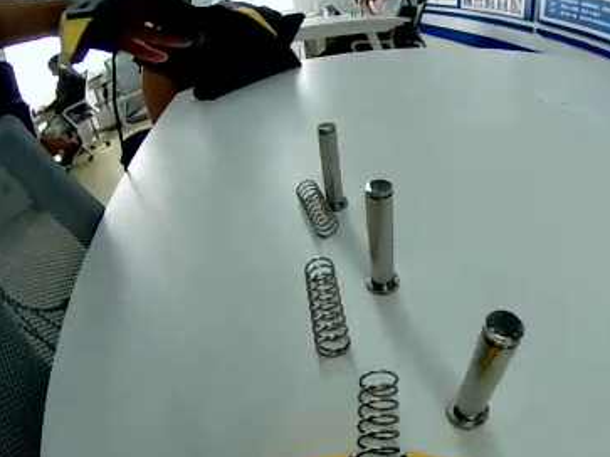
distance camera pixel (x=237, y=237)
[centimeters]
around 23.2 centimeters

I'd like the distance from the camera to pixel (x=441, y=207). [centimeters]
around 22.2 centimeters

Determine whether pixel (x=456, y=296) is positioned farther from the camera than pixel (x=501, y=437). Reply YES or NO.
YES

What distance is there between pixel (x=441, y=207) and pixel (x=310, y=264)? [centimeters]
around 9.6 centimeters

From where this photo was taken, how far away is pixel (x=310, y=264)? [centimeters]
around 19.5 centimeters

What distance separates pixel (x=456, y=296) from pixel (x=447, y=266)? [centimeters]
around 2.2 centimeters

